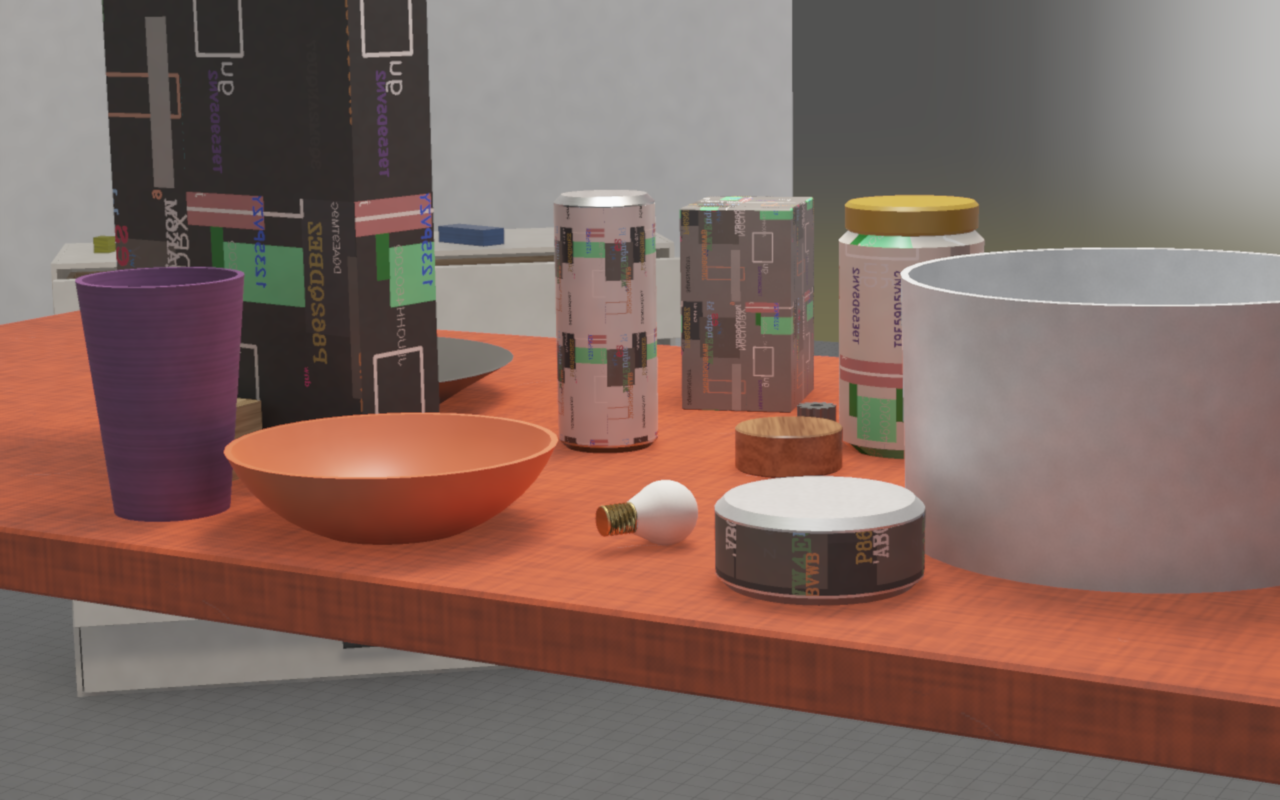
the gear near x=818, y=410 vs the cup near x=165, y=385, which is further away
[A] the cup
[B] the gear
Answer: [B]
Check which of the spot at x=459, y=706 and the bowl near x=392, y=455 is farther from the camera.
[A] the spot at x=459, y=706
[B] the bowl near x=392, y=455
Answer: [A]
Depth of the spot at x=1023, y=347 from the viewer?
[A] 88.8cm
[B] 157.8cm
[C] 499.0cm
[D] 280.6cm
Answer: [A]
Which lies at the greater depth: the spot at x=1151, y=471 or the can near x=606, y=320?
[A] the can near x=606, y=320
[B] the spot at x=1151, y=471
Answer: [A]
Depth estimate for the spot at x=1049, y=416, please.
[A] 88.7cm
[B] 45.6cm
[C] 335.7cm
[D] 172.5cm
Answer: [A]
What is the distance between the camera and the spot at x=338, y=171?
[A] 29.6cm
[B] 56.6cm
[C] 108.1cm
[D] 206.5cm
Answer: [C]
Looking at this photo, what's the depth of the spot at x=883, y=358?
[A] 246.1cm
[B] 532.5cm
[C] 113.7cm
[D] 52.5cm
Answer: [C]
